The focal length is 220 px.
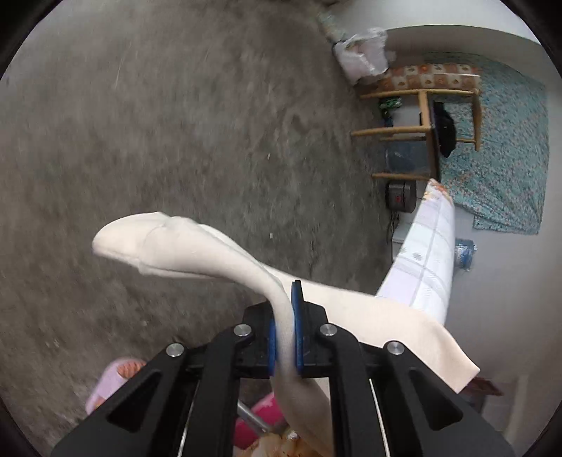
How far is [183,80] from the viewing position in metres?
0.364

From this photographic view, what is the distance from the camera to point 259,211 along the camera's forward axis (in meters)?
0.601

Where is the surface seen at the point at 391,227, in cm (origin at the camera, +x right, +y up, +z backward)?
(90.7, 7.9, -160.8)

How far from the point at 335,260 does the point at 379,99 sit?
3.869 ft

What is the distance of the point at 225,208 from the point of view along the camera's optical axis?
1.711 ft

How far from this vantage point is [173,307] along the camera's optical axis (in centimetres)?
44.6

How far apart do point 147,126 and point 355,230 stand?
3.369 feet

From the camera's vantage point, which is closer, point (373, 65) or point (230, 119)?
point (230, 119)

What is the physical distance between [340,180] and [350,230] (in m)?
0.266

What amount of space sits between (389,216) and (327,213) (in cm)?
92.8

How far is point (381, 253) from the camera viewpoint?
59.50 inches

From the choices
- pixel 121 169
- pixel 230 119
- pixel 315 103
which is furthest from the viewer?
pixel 315 103

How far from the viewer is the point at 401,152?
4.336 feet

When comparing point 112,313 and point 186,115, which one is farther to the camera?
point 186,115

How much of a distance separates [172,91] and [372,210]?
121.1cm

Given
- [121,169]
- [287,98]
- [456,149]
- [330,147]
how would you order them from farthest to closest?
[456,149]
[330,147]
[287,98]
[121,169]

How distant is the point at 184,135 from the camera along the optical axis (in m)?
0.405

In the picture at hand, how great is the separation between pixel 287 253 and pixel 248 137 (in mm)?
392

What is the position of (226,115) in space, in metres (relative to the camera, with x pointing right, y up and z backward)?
(-0.138, 0.306, -0.470)

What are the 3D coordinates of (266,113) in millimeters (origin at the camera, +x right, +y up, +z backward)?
(-43, 359, -558)

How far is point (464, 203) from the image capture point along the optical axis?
4.042 ft

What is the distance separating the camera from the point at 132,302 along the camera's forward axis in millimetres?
369

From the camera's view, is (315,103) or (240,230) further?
(315,103)
